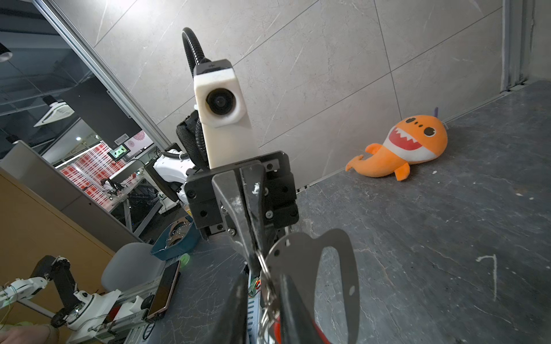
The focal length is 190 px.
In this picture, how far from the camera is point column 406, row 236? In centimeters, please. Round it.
38 centimeters.

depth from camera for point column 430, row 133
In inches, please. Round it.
Roughly 17 inches from the viewpoint.

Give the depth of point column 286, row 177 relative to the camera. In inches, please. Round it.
About 7 inches from the camera.

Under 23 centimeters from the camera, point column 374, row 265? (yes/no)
no

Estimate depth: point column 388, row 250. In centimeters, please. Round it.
The camera is 38 centimeters from point column 388, row 250.

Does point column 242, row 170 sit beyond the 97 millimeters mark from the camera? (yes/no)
yes

